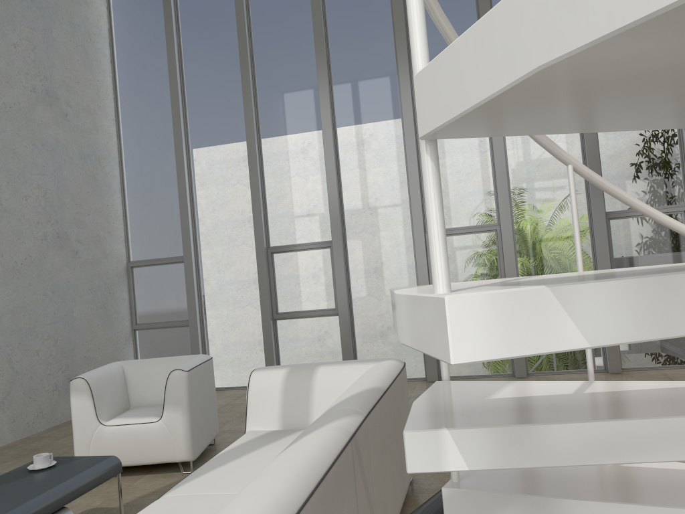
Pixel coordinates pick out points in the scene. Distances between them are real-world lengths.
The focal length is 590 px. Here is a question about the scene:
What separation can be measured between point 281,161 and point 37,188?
2559 mm

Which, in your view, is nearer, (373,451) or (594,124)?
(594,124)

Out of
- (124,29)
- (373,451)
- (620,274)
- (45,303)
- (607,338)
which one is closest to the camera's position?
(607,338)

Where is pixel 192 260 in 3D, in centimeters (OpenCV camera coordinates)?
(-177, 4, 702)

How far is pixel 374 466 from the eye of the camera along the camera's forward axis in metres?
2.32

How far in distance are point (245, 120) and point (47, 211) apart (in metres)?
2.34

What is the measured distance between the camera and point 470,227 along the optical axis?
640 centimetres

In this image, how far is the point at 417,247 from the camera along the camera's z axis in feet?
21.0

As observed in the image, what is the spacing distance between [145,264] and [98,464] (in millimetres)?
4518

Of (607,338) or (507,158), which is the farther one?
(507,158)

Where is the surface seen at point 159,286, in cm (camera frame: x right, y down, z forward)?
(-223, 36, 723)

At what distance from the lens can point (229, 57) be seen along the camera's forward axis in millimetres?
7052

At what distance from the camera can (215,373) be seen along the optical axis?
7.05m

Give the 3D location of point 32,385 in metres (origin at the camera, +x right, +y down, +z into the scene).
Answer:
(-2.93, 1.22, 5.60)

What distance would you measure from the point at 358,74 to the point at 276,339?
10.4ft

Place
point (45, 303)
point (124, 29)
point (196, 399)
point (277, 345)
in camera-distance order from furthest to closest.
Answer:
point (124, 29)
point (277, 345)
point (45, 303)
point (196, 399)

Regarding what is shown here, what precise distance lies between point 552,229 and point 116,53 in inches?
221

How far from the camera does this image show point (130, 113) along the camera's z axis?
7339mm

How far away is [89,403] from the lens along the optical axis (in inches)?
156

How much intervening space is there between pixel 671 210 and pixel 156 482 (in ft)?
17.4

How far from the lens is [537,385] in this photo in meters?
1.05

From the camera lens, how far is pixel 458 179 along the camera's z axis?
253 inches

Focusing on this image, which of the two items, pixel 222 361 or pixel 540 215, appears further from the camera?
pixel 222 361
